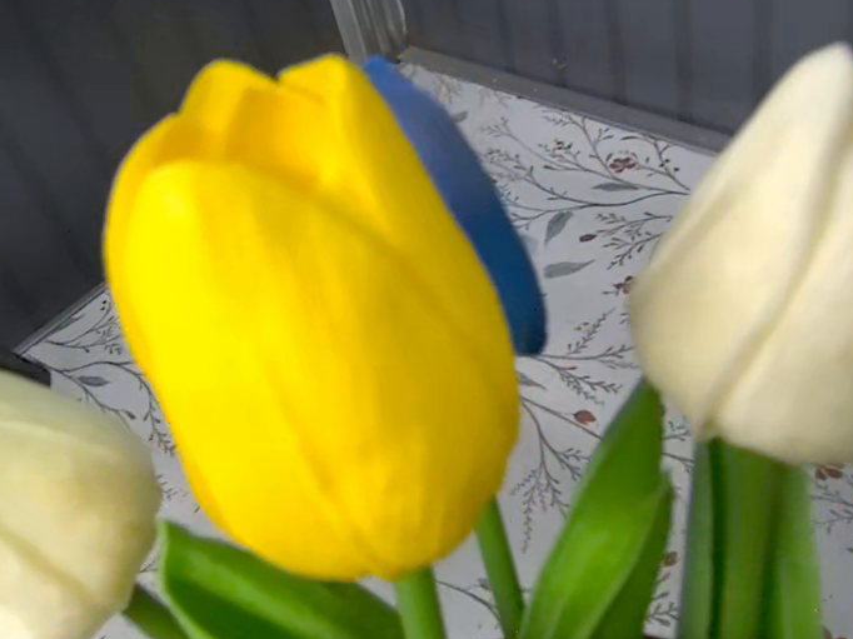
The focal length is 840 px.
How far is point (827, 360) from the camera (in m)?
0.084
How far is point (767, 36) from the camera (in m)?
0.504
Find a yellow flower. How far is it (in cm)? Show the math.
Location: (298, 279)
Endpoints: (201, 72), (422, 565)
Span in the image = sqrt((422 - 201)^2 + (565 - 72)^2) = 540 px
Real span: about 4.7 cm
Distance from the camera = focal length * real span / span in the image = 840 * 4.7 / 540 = 7.3 cm
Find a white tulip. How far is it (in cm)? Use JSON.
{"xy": [814, 300], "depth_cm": 8.2}
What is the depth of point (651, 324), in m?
0.098
